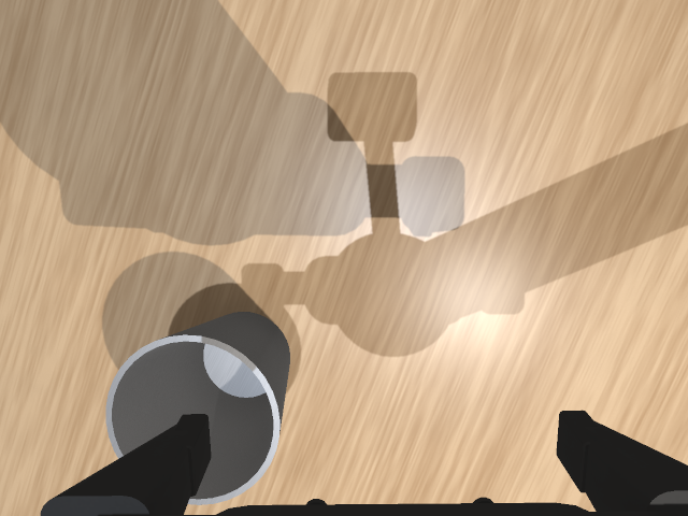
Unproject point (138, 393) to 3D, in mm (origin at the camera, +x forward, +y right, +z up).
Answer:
(289, -104, -69)

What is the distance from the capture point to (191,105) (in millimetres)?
345

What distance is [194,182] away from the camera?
0.351 meters

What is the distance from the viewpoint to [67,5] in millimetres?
343

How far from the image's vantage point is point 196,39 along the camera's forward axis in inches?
13.36

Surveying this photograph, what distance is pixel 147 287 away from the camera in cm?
36.3

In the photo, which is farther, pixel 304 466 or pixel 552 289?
pixel 304 466

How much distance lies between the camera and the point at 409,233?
0.345 m

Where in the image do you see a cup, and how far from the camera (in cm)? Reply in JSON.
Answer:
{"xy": [209, 390], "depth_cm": 35.5}

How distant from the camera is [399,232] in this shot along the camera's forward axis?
346 millimetres

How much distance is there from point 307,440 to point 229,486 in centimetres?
10.0

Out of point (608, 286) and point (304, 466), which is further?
point (304, 466)

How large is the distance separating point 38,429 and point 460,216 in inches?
12.23

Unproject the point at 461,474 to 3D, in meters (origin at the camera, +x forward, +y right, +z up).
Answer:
(0.363, 0.075, -0.138)

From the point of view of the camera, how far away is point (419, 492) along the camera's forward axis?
14.46 inches

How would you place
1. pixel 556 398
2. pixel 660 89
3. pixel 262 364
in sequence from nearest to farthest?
1. pixel 262 364
2. pixel 660 89
3. pixel 556 398

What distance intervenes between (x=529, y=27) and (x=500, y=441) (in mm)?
248

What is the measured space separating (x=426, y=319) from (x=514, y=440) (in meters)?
0.095
